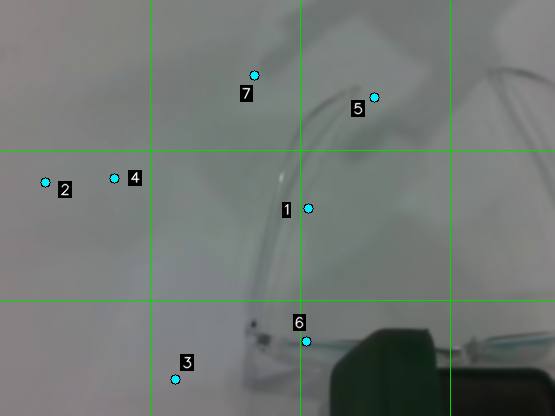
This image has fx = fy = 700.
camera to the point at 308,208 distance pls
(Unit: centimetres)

Maybe 32.5 centimeters.

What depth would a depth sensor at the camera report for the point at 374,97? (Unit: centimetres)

I'd estimate 34.0 centimeters.

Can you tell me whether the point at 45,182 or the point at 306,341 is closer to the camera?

The point at 306,341 is closer.

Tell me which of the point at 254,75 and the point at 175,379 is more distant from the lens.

I think the point at 254,75.

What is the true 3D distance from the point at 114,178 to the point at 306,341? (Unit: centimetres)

The distance is about 13.6 centimeters.

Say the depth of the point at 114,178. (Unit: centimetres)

About 36.2 centimeters.

